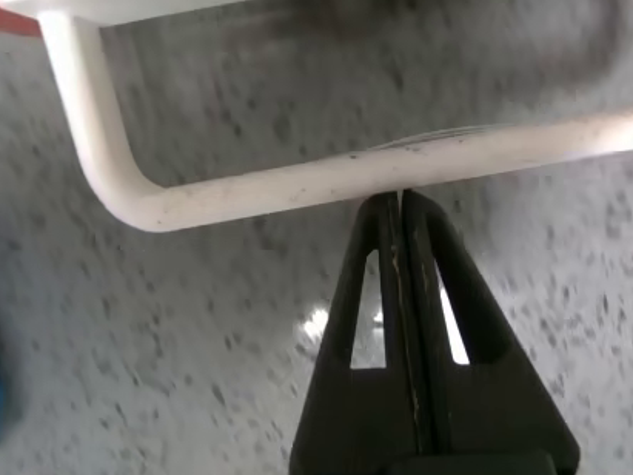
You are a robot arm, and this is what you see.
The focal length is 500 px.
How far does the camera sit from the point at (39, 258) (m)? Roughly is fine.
0.16 metres
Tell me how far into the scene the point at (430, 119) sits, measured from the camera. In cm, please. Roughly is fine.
15 centimetres
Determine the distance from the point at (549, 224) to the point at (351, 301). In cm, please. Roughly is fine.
9 centimetres
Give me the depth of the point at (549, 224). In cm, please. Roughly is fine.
15 centimetres
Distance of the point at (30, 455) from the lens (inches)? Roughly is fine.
7 inches
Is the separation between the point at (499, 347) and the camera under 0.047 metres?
No
